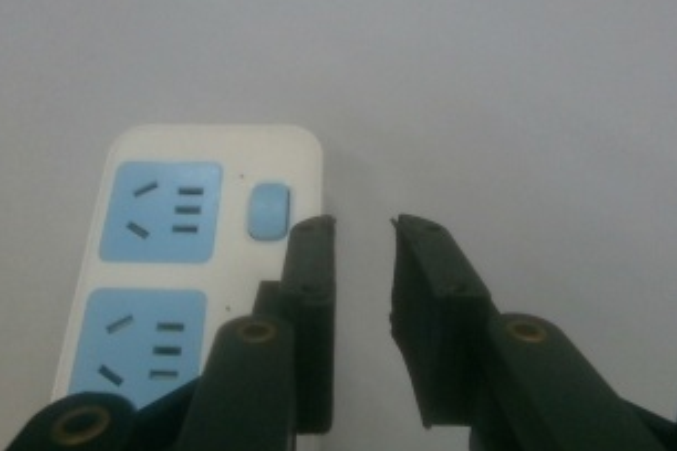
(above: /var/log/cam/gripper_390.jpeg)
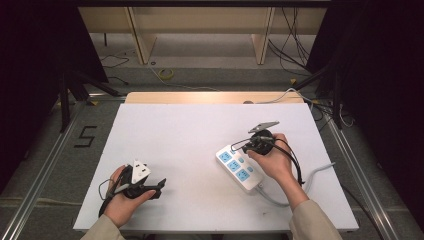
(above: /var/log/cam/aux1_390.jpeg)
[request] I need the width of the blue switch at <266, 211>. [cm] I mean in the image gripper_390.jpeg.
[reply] 1.2 cm
